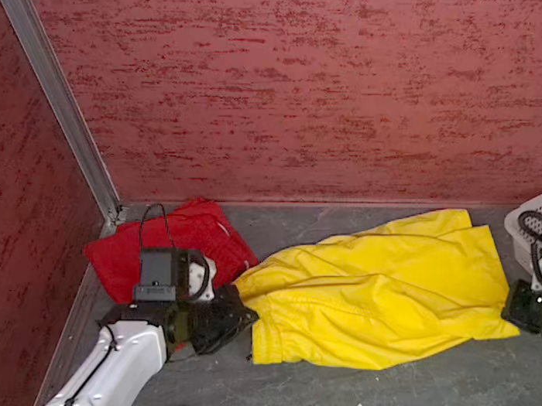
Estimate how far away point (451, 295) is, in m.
1.08
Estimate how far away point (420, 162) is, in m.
1.18
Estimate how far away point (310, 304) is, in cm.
95.3
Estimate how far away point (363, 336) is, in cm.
99.1
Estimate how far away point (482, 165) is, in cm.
118.9
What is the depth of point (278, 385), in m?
0.97
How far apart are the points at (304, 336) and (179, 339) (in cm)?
30.0
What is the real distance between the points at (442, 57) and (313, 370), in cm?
59.4
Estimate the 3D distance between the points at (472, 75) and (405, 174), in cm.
26.1
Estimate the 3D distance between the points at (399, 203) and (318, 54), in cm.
41.0
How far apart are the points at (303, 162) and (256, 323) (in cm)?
43.1
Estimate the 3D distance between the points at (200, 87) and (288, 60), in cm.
17.7
